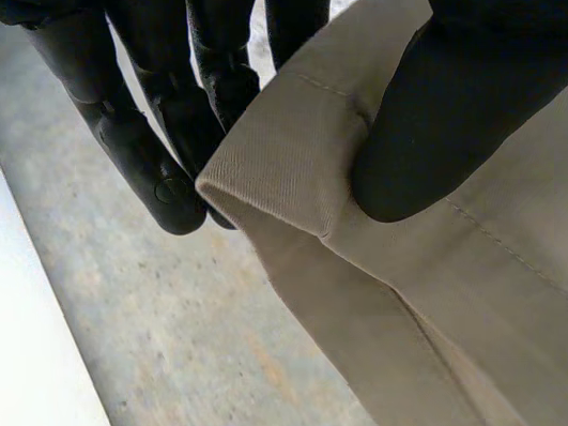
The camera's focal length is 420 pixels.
Question: the surface at (64, 331) or the surface at (249, 350) nearer to camera
Answer in a sentence.
Answer: Comparing the surface at (64, 331) with the surface at (249, 350), the nearer to the camera is the surface at (249, 350).

Question: the surface at (104, 268) or the surface at (189, 391) nearer to camera
Answer in a sentence.
Answer: Comparing the surface at (104, 268) with the surface at (189, 391), the nearer to the camera is the surface at (189, 391).

Question: Range to the surface at (220, 320)? Answer in a sentence.
Answer: The surface at (220, 320) lies at roughly 0.561 meters from the camera.

Question: Please give distance of the surface at (249, 350) from the surface at (180, 347). Answer in a sentence.
Answer: The surface at (180, 347) lies at a distance from the surface at (249, 350) of about 0.102 meters.

